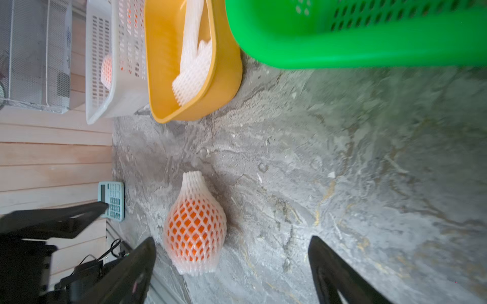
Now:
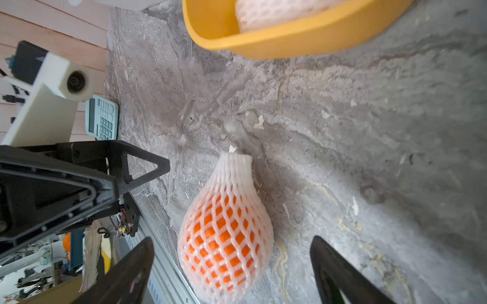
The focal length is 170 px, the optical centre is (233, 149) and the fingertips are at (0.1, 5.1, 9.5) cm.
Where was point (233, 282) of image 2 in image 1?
[197, 252]
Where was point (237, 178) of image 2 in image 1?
[192, 185]
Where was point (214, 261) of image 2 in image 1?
[184, 241]
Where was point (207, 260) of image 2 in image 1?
[181, 242]
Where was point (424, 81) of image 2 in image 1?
[259, 106]
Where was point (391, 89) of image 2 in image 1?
[251, 113]
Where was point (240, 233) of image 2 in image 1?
[197, 219]
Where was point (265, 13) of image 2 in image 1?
[186, 95]
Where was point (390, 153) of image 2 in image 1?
[261, 142]
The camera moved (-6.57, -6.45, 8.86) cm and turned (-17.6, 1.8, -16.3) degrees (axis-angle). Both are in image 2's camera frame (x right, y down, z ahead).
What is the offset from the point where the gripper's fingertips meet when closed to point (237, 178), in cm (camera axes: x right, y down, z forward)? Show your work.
Match in image 1: (192, 185)
Lens distortion: small
With the camera's turn undone = (192, 185) rotated by (17.6, -1.8, 16.3) degrees = (186, 119)
Shift in y = 119 - 178 = -59 px
Pixels from centre = 119 - 149 = -30 px
Depth = (focal length * move down - pixels from centre * move ahead) / shift = (170 * (-6.45) - (-30) * 8.86) / (-59) = (-1096.5 - (-265.8)) / (-59) = -830.7 / (-59) = 14.1 cm
Right of the camera ~ 0.3 cm
Down from the camera ~ 2.2 cm
Offset = (right, down, depth) - fingertips = (0.3, 2.2, 14.1) - (0.1, 5.1, 9.5) = (0.2, -2.9, 4.6) cm
Would closing now pinch that exact spot? no
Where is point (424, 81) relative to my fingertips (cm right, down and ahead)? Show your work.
Match in image 1: (259, 106)
Lens distortion: small
With the camera's turn undone = (259, 106) rotated by (17.6, -1.8, 16.3) degrees = (277, 55)
Shift in x = 277 - 424 = -147 px
Pixels from centre = 277 - 233 = 44 px
Depth = (focal length * move right - pixels from centre * move ahead) / shift = (170 * (-6.57) - 44 * 8.86) / (-147) = (-1116.9 - 389.84) / (-147) = -1506.74 / (-147) = 10.2 cm
Right of the camera ~ 11.5 cm
Down from the camera ~ -3.9 cm
Offset = (right, down, depth) - fingertips = (11.5, -3.9, 10.2) - (0.1, 5.1, 9.5) = (11.4, -9.0, 0.7) cm
Would closing now pinch that exact spot? no
